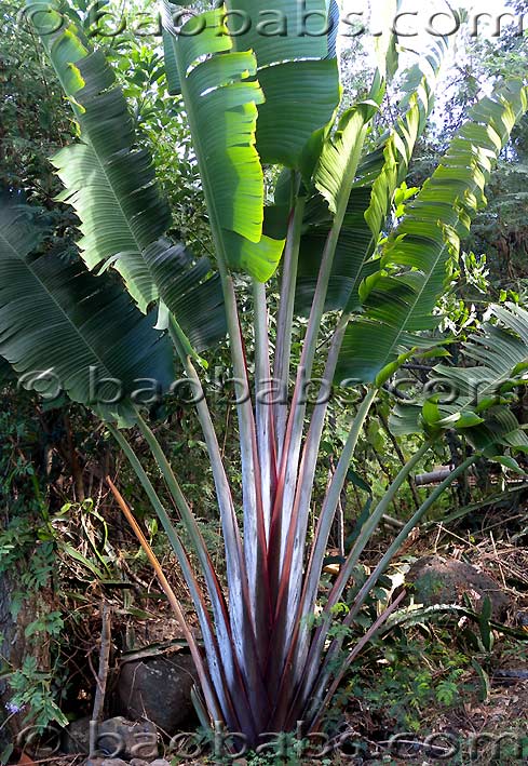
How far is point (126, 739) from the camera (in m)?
3.973
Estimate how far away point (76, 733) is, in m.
4.148
